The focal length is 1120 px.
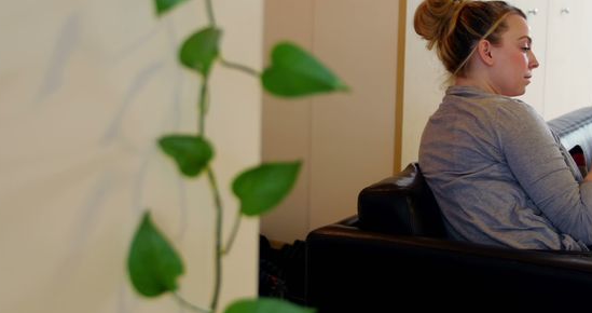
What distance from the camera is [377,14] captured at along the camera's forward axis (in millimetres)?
3992

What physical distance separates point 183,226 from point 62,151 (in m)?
0.14

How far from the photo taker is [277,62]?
0.72 m

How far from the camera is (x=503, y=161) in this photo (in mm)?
2391

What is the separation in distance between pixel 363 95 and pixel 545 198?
1747 mm

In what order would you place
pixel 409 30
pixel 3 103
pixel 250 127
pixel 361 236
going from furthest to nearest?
pixel 409 30 → pixel 361 236 → pixel 250 127 → pixel 3 103

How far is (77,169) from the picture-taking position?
769 millimetres

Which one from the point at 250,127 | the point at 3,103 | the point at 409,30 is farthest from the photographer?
the point at 409,30

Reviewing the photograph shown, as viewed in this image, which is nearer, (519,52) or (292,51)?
(292,51)

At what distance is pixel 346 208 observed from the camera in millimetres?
4217

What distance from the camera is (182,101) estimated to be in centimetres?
83

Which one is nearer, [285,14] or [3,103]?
[3,103]

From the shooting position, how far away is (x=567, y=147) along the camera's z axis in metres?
3.11

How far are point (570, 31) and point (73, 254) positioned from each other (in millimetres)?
4569

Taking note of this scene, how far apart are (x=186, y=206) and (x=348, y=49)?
3.26 meters

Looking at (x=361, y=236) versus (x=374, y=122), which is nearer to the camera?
(x=361, y=236)

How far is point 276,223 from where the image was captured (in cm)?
438

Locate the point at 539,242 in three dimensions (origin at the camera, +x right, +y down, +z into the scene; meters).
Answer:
(0.52, 0.18, 2.38)

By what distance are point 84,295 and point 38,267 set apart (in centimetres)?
5

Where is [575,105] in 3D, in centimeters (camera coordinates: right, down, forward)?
(133, -24, 528)

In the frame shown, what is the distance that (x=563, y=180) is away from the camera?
7.71ft

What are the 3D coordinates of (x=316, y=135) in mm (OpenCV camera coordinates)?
(78, -80, 4251)

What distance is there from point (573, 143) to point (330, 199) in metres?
1.28
